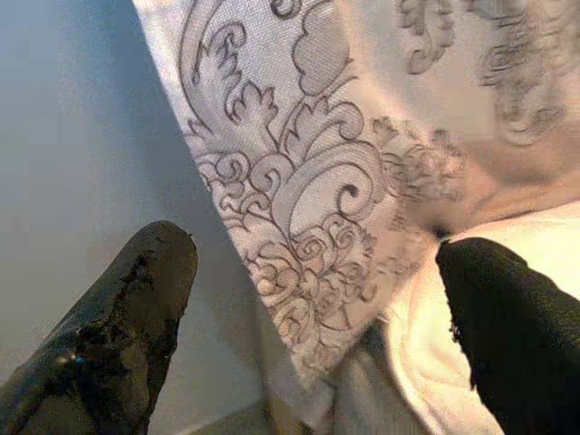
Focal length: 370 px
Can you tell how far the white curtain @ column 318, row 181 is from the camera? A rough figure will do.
Maybe 26 cm.
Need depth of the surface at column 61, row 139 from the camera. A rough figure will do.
Roughly 35 cm from the viewpoint.
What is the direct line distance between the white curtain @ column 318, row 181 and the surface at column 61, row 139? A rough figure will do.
Looks like 26 cm.
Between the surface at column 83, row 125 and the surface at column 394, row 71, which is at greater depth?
I think the surface at column 83, row 125.
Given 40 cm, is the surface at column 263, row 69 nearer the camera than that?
yes
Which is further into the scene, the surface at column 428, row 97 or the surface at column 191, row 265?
Farther: the surface at column 428, row 97
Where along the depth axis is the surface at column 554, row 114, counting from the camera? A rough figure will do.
Roughly 39 cm from the viewpoint.
